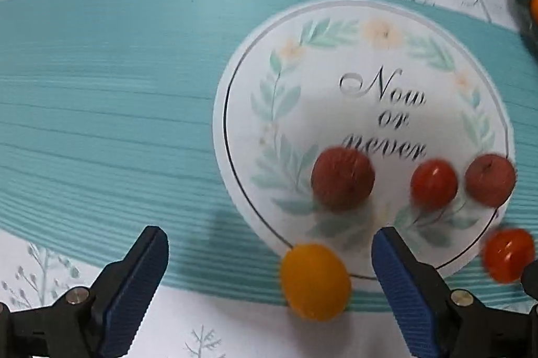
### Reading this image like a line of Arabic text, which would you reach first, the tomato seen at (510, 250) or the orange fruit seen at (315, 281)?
The tomato

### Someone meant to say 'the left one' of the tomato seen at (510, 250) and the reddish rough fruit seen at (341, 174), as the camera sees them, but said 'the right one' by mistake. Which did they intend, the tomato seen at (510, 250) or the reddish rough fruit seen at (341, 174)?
The reddish rough fruit

